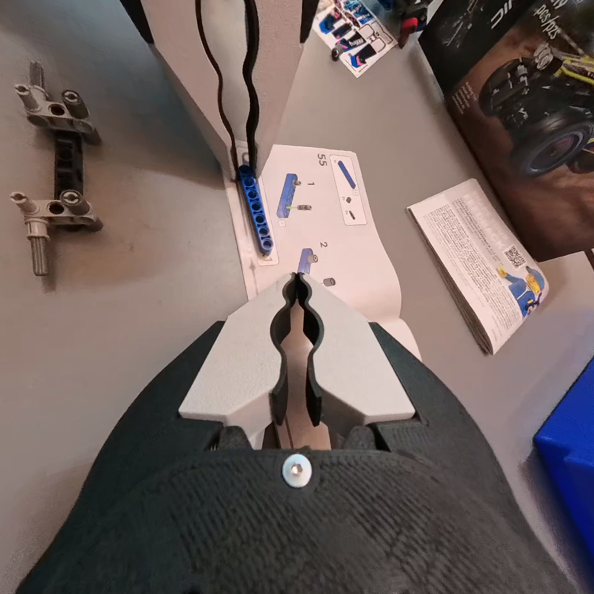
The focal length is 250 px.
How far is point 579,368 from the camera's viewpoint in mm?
245

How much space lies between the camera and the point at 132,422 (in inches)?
2.43

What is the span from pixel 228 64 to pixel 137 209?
0.408 ft

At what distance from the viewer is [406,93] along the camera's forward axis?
0.235 meters

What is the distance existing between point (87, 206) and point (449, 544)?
15.6cm

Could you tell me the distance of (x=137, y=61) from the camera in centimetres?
14.7

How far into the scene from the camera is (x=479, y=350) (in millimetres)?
201

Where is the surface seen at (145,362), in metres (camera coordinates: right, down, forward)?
(-0.073, 0.031, 0.120)

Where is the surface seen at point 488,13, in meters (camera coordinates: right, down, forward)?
(0.156, -0.231, 0.203)

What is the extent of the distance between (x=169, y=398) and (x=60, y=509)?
0.088 metres

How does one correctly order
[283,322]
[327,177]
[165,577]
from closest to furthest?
[165,577]
[283,322]
[327,177]

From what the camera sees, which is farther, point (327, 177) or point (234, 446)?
point (327, 177)

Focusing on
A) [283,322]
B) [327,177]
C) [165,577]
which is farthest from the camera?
[327,177]

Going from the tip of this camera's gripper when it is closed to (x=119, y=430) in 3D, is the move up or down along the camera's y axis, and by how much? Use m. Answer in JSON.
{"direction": "down", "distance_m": 0.047}

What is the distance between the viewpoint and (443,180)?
229 millimetres

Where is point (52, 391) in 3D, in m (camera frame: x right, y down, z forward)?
(-0.104, 0.040, 0.105)

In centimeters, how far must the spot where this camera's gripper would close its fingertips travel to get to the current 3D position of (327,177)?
8.1

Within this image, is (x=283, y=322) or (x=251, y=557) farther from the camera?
(x=283, y=322)

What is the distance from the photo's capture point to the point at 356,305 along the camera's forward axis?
16.3cm

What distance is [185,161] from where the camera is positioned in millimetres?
146

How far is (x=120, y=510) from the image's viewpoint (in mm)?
44

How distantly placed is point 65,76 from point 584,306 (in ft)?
1.560

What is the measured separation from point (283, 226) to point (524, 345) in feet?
0.781

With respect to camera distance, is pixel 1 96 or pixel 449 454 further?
pixel 1 96

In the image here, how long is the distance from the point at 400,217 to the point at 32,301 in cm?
22.9

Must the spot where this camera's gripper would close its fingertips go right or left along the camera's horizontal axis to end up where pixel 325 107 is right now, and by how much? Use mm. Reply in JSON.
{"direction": "right", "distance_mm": 22}

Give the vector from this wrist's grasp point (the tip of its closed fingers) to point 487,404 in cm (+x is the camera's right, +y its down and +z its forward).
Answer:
(14.7, 9.7, 3.9)
